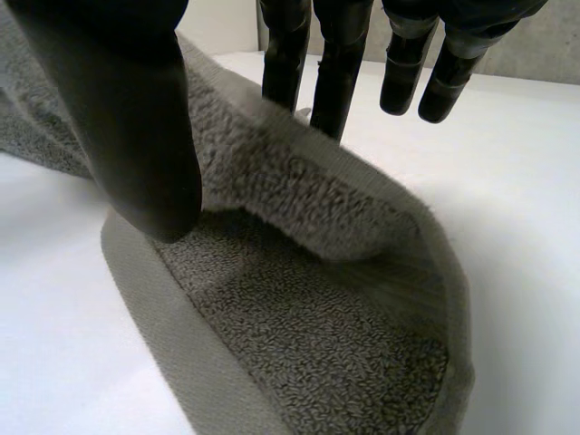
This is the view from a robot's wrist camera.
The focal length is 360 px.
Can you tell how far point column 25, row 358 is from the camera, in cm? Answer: 15.2cm
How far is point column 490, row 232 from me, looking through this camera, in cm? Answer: 21.1cm
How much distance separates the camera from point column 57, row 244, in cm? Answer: 21.6cm
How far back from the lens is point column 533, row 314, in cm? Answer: 16.1cm
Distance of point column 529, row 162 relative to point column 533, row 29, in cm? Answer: 40.9cm
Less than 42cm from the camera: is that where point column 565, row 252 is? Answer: yes
